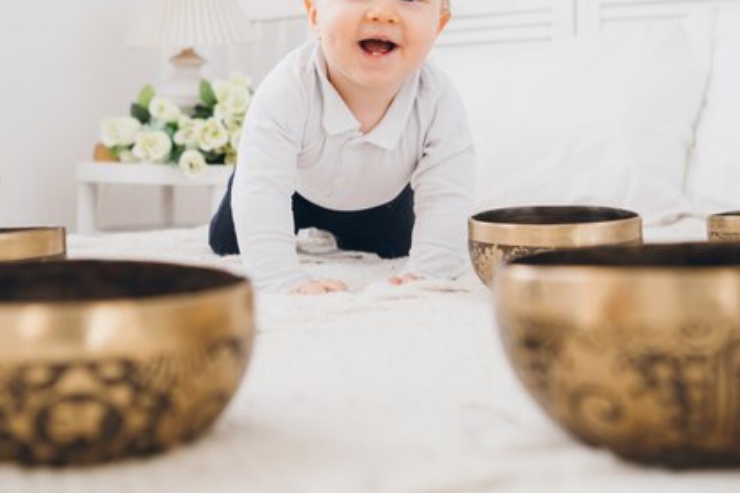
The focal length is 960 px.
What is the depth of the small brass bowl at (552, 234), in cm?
92.7
